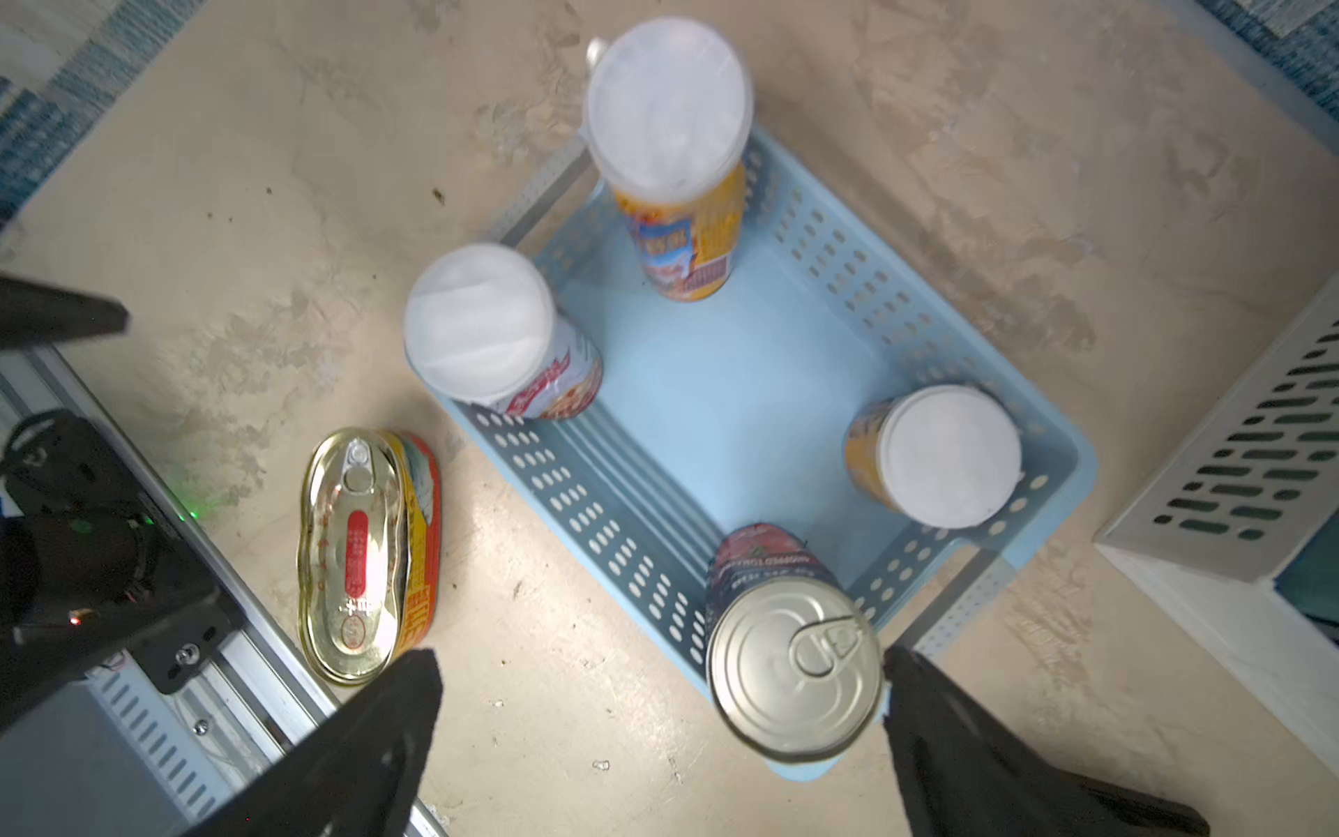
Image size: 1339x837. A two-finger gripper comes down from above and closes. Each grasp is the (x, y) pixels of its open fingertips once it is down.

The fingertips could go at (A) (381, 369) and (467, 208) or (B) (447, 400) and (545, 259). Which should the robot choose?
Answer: B

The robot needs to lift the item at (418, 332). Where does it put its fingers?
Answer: [[462, 419], [545, 250]]

